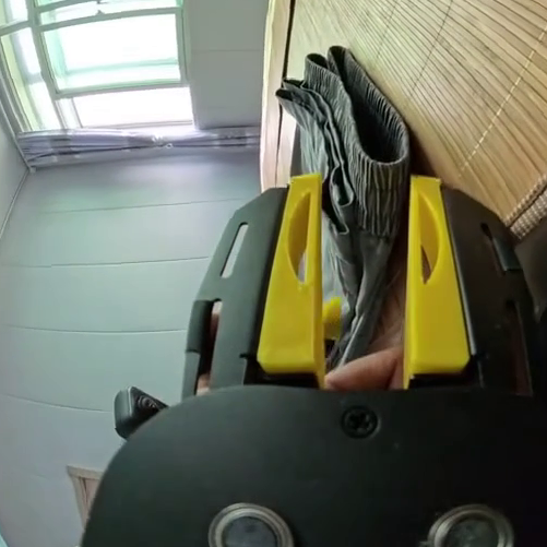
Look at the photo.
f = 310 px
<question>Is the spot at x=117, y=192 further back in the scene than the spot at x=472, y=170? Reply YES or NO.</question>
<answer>YES</answer>
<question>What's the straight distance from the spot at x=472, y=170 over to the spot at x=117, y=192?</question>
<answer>around 3.34 m</answer>
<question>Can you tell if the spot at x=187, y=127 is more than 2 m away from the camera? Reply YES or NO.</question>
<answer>YES</answer>
